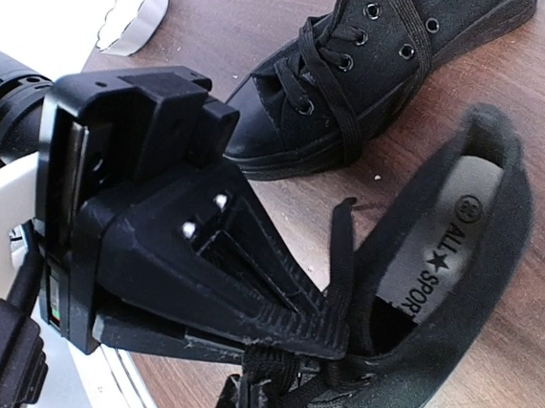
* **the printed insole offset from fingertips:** 7.8 centimetres right, 1.8 centimetres up, 4.2 centimetres forward
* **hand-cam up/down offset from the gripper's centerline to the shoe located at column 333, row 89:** 8.4 centimetres up
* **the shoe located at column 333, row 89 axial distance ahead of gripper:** 10.4 centimetres
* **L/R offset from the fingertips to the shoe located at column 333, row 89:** 4.4 centimetres right
